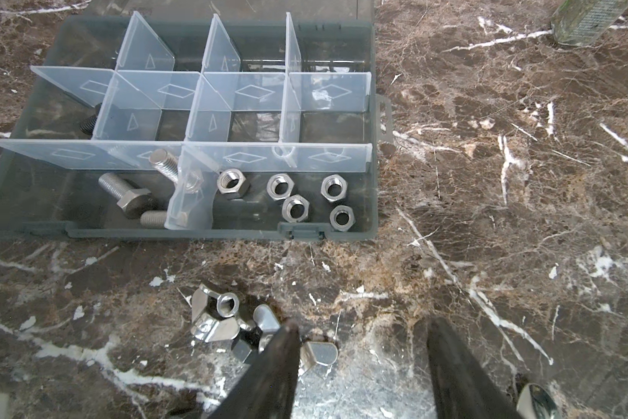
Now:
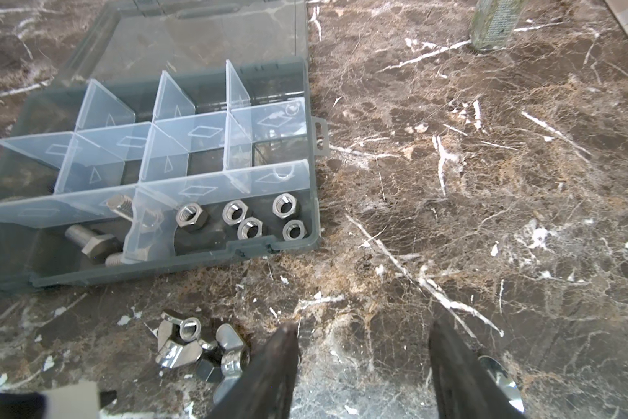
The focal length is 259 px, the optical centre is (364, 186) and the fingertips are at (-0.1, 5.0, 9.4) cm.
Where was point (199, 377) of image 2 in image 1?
[233, 355]
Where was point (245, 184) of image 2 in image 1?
[294, 158]
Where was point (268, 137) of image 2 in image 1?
[319, 108]
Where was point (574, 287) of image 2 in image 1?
out of view
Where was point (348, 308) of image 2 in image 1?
[391, 308]
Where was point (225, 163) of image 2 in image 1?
[281, 134]
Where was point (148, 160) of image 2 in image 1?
[195, 116]
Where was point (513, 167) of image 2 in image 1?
[583, 185]
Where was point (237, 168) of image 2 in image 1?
[291, 141]
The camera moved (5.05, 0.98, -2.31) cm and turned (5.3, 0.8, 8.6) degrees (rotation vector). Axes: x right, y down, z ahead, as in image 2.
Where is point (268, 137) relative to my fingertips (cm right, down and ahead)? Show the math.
Same point in image 1: (319, 108)
Lens distortion: small
Corrected for the turn = (319, 108) rotated by (-5.3, -0.8, -8.6) degrees = (307, 141)
Disparity in x = 307 - 268 = 39 px
Pixels from centre = 307 - 364 = -57 px
Depth = (focal length * move right - pixels from centre * move ahead) / disparity = (259 * 5.05 - (-57) * (-2.31)) / 39 = (1307.95 - 131.67) / 39 = 1176.28 / 39 = 30.2 cm
Right of the camera ≈ -11.3 cm
Down from the camera ≈ -5.4 cm
Offset = (right, down, depth) - fingertips = (-11.3, -5.4, 30.2) - (-0.1, 5.0, 9.4) = (-11.2, -10.4, 20.8) cm
Between the fingers? no
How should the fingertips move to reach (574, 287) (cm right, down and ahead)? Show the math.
Same point in image 1: out of view, so can't triangulate
Estimated depth ≈ 23.6 cm
Right of the camera ≈ 19.2 cm
Down from the camera ≈ 8.6 cm
Offset = (right, down, depth) - fingertips = (19.2, 8.6, 23.6) - (-0.1, 5.0, 9.4) = (19.3, 3.6, 14.2) cm
Between the fingers? no
